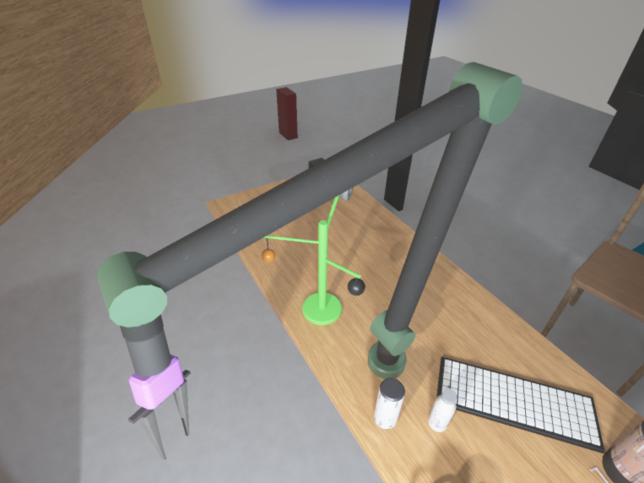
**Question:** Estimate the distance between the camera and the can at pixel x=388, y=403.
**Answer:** 795 millimetres

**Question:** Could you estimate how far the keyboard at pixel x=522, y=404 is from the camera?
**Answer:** 903 millimetres

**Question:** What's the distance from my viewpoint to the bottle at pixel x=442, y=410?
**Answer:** 816 millimetres

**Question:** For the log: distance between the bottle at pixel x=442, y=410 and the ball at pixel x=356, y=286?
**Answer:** 321 millimetres

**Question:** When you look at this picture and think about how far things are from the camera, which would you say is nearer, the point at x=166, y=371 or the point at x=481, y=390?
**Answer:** the point at x=166, y=371

